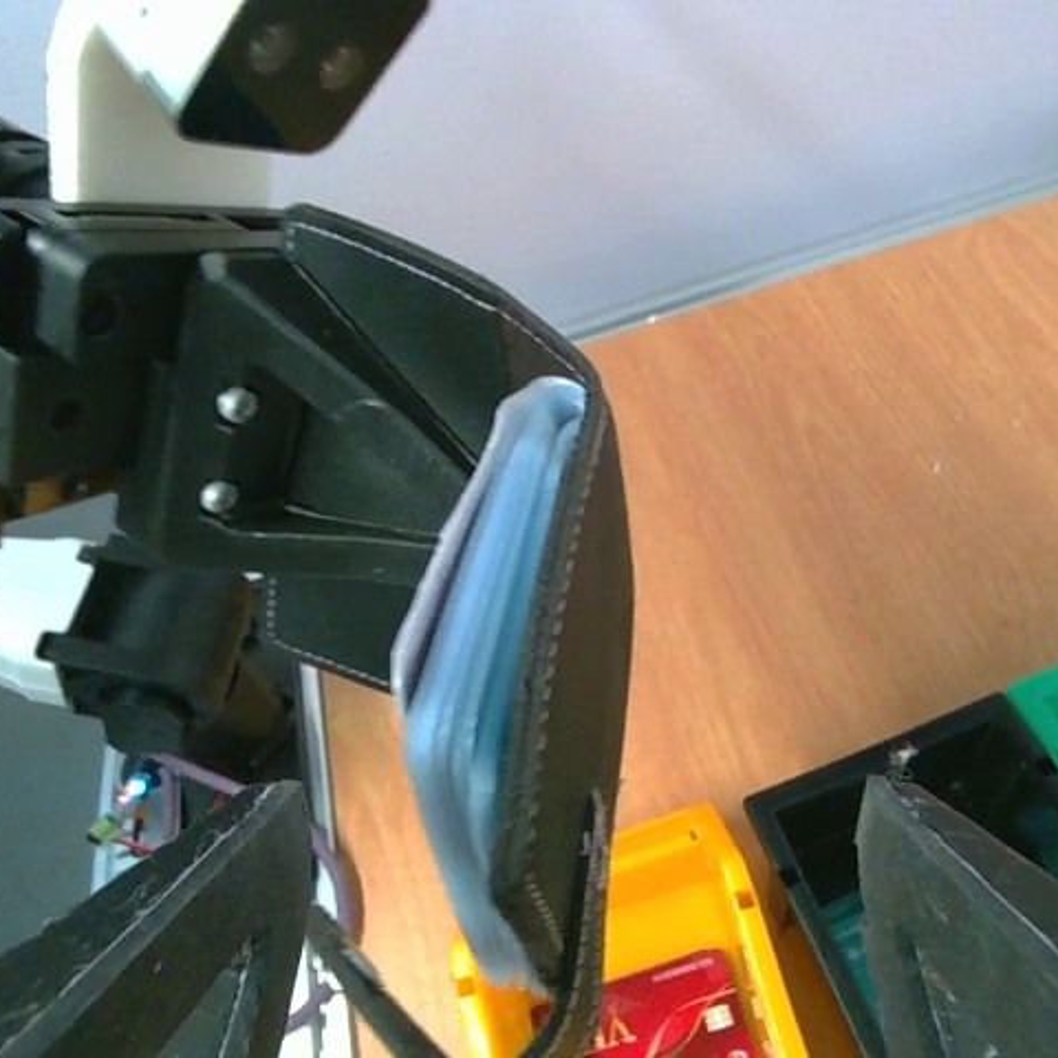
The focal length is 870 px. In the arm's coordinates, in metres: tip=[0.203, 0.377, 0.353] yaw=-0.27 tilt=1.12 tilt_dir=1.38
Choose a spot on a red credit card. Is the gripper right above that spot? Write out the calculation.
Red credit card: at (679, 1008)
Going straight down, the gripper lands at: (589, 842)
Error right in the picture ≈ -0.007 m, after correcting for the viewing angle (in raw pixels, the point is right of the landing spot)
Error up in the picture ≈ 0.031 m, after correcting for the viewing angle (in raw pixels, the point is below the landing spot)
Picture right, in the arm's axes = (cos(yaw), sin(yaw)) = (cos(-0.27), sin(-0.27)) = (0.964, -0.267)
Picture up, in the arm's axes = (-sin(yaw), cos(yaw)) = (0.267, 0.964)
Move = error right * picture right + error up * picture up = -0.007 * (0.964, -0.267) + 0.031 * (0.267, 0.964) = (0.002, 0.032) m
New position = tip + move = (0.203, 0.377) + (0.002, 0.032) = (0.205, 0.409) m
Length of the move = sqrt(0.002^2 + 0.032^2) = 0.032 m
Lined up (within 0.02 m)? 0.032 >= 0.02, so no
